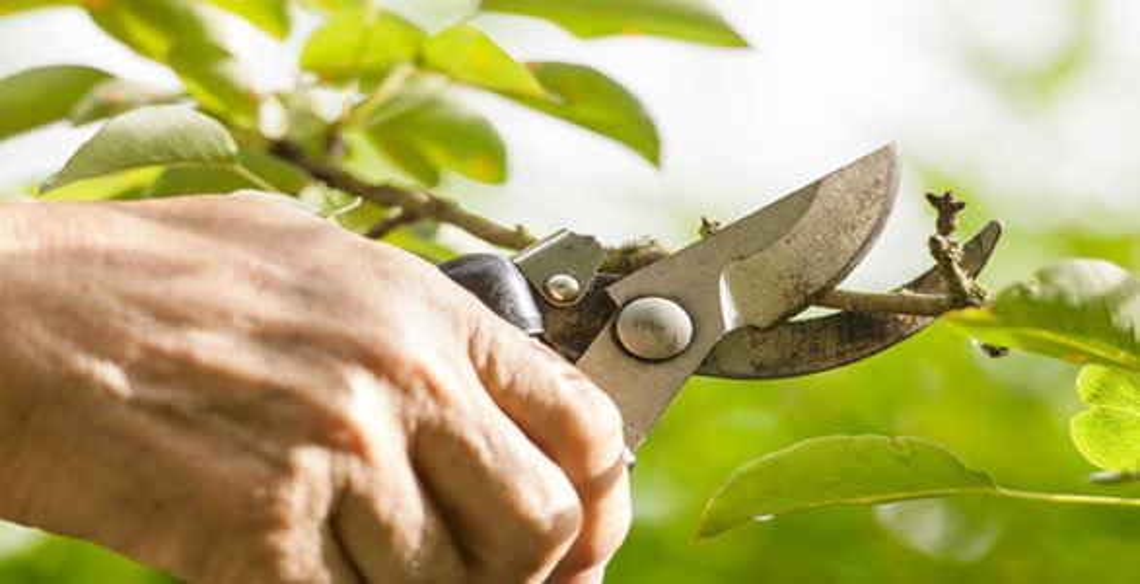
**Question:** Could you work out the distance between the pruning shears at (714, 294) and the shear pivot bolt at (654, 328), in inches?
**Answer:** 0.6 in

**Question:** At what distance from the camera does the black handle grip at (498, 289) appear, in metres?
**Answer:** 0.611 m

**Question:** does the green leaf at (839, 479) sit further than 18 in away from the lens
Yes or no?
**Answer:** Yes

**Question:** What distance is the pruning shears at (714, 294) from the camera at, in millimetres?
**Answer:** 641 mm

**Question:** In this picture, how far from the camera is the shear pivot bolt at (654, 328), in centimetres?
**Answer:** 63.5 cm

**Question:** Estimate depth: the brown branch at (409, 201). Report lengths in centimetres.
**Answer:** 68.6 cm

